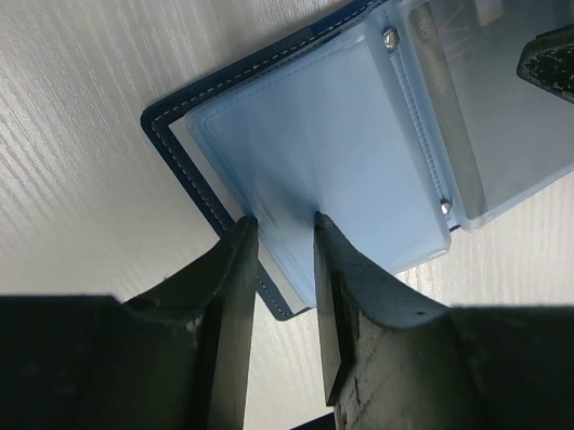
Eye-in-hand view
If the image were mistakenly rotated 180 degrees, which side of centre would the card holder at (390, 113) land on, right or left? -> left
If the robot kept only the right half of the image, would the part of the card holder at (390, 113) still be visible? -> yes
